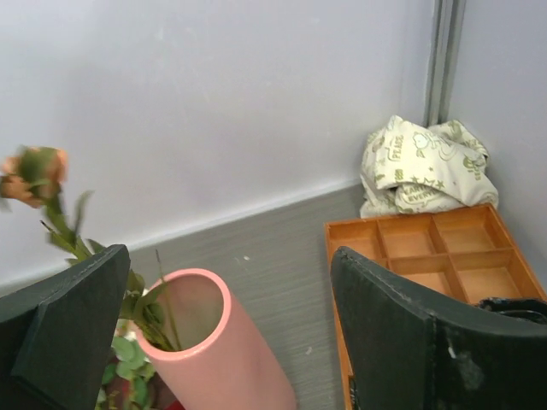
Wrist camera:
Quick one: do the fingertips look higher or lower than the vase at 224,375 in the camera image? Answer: higher
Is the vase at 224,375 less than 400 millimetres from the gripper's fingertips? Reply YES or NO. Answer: YES
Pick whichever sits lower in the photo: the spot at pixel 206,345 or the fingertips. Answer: the spot at pixel 206,345
